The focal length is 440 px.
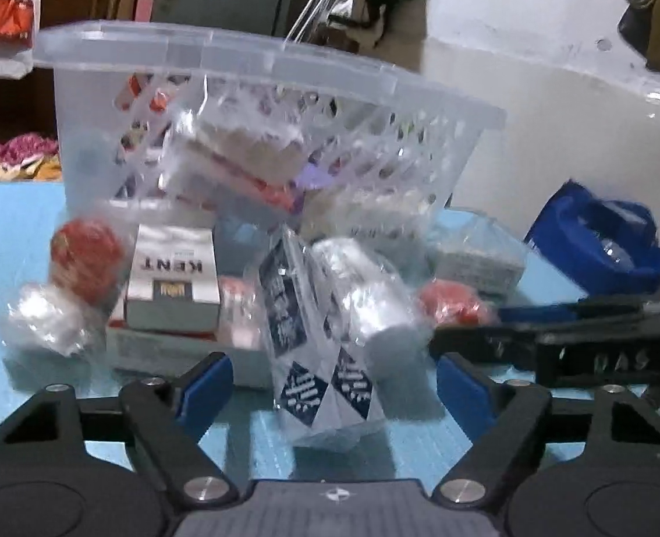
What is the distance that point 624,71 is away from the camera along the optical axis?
60.9 cm

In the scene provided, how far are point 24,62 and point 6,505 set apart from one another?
233.7 cm

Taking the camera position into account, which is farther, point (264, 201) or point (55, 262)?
point (264, 201)

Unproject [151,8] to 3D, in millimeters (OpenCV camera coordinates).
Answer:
(-1023, -1473, 1994)

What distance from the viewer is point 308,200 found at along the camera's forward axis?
9.51 inches

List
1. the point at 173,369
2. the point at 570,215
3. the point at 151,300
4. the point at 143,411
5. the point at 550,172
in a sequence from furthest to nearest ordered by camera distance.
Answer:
the point at 550,172
the point at 570,215
the point at 173,369
the point at 151,300
the point at 143,411

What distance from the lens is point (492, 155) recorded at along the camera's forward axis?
3.126ft

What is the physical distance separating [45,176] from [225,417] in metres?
0.96

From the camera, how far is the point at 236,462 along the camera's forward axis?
0.15 m

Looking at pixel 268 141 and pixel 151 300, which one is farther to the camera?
pixel 268 141

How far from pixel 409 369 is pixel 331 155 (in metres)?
0.12

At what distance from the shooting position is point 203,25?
7.171 ft

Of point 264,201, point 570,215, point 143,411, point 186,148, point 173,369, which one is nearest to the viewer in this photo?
point 143,411

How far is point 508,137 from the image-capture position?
35.38 inches

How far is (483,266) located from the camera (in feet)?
0.96

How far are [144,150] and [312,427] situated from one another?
145 millimetres

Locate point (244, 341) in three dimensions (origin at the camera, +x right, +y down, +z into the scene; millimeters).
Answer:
(-34, 29, 170)

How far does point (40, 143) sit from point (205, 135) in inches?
42.00

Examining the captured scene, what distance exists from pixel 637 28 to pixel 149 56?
0.61 meters

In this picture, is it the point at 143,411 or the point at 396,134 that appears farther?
the point at 396,134

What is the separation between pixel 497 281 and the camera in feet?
0.99

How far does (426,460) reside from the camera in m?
0.17

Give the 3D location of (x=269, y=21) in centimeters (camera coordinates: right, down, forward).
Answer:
(-37.3, -151.1, 234.2)
